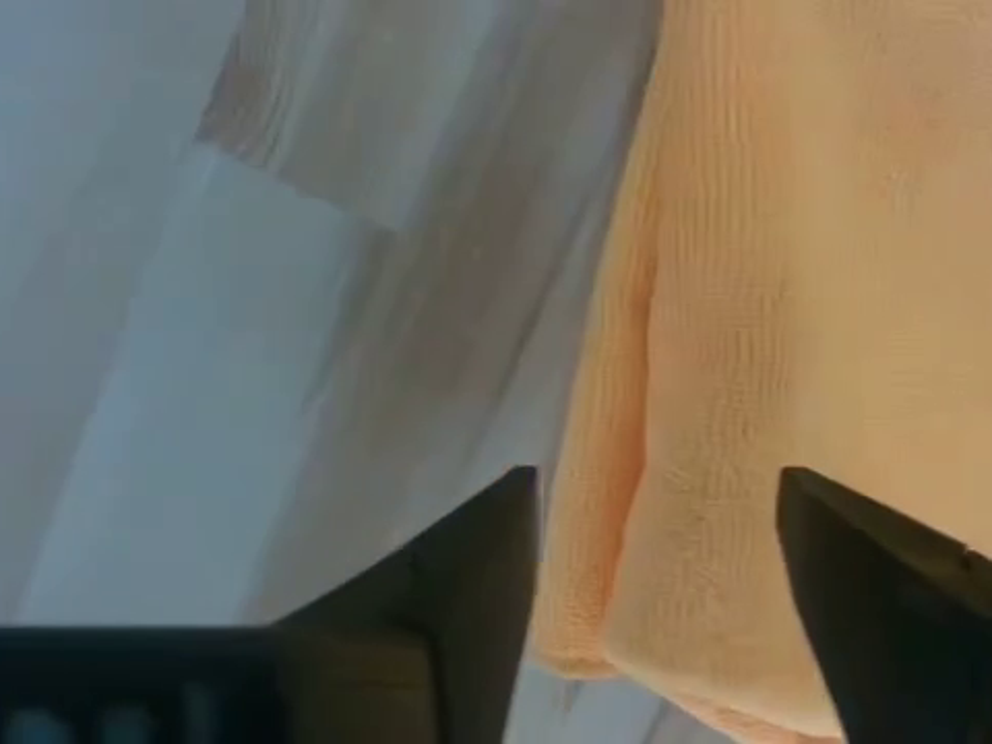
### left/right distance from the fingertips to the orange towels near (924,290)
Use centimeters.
Looks like 6.7 centimeters right.

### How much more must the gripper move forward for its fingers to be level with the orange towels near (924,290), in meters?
Looks like 0.060 meters.

